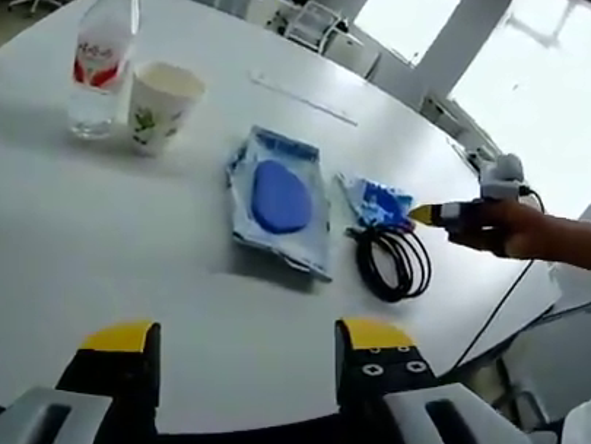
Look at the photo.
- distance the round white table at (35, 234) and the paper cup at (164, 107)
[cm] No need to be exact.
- ~16 cm.
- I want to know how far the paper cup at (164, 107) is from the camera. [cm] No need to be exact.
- ~24 cm.
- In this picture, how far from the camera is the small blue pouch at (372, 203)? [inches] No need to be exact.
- ~18 in.
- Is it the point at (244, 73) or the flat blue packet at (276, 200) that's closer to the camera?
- The flat blue packet at (276, 200).
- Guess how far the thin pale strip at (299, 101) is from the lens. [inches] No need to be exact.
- ~24 in.
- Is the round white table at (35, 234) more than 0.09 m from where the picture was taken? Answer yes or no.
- Yes.
